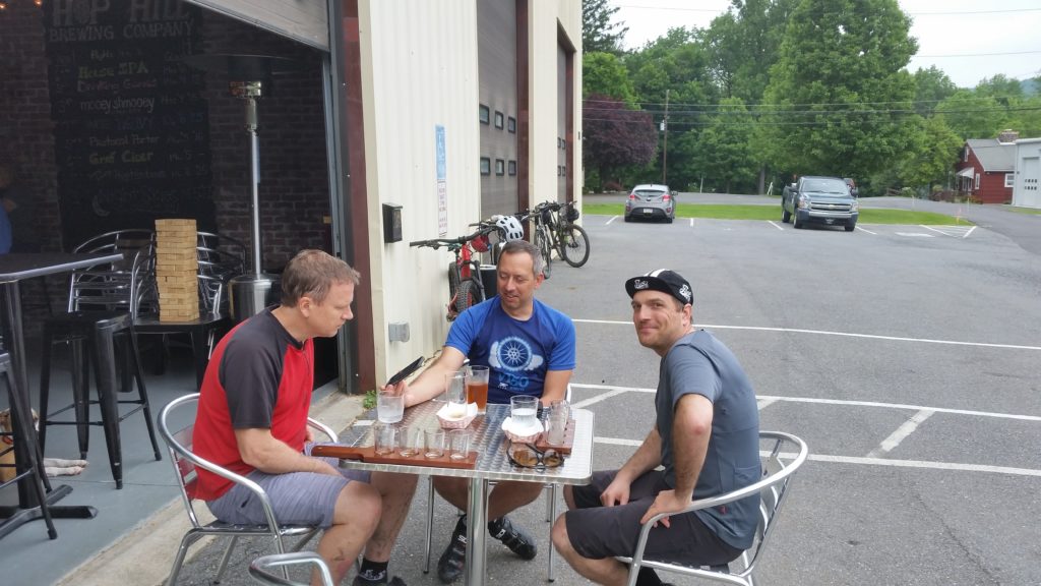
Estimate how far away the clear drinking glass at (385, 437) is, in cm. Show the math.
Endpoints: (385, 423), (385, 455)
Actual size ≈ 10.5 cm
Size in pixels = 455 − 423 = 32 px
Focal length ≈ 770 px
Depth = focal length × actual size ÷ size in pixels = 770 × 10.5 ÷ 32 = 252.7 cm
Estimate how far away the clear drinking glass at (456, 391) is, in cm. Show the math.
Endpoints: (457, 371), (457, 417)
Actual size ≈ 17.7 cm
Size in pixels = 417 − 371 = 46 px
Depth = focal length × actual size ÷ size in pixels = 770 × 17.7 ÷ 46 = 296.3 cm
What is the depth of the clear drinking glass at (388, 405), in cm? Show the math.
Endpoints: (388, 391), (388, 424)
Actual size ≈ 11.7 cm
Size in pixels = 424 − 391 = 33 px
Depth = focal length × actual size ÷ size in pixels = 770 × 11.7 ÷ 33 = 273.0 cm
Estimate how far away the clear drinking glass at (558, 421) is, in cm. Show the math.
Endpoints: (561, 401), (556, 447)
Actual size ≈ 15.9 cm
Size in pixels = √((561 − 556)² + (447 − 401)²) = 46 px
Depth = focal length × actual size ÷ size in pixels = 770 × 15.9 ÷ 46 = 266.2 cm
